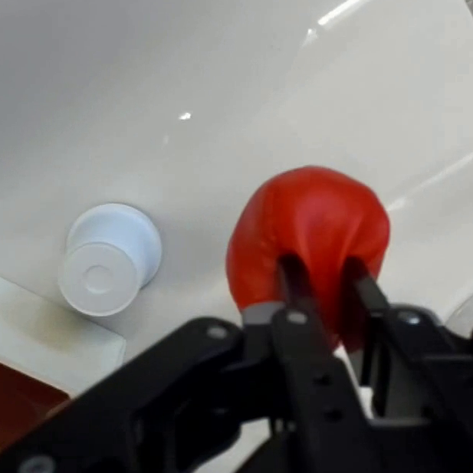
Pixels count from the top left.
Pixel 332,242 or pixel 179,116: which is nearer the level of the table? It's pixel 179,116.
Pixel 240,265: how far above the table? Its height is 121 millimeters.
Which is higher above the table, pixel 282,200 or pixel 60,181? It's pixel 282,200.
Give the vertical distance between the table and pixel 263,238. It's 128 millimeters up.
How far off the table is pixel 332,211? It's 129 millimeters up.
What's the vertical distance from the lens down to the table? The camera is at 286 millimeters.
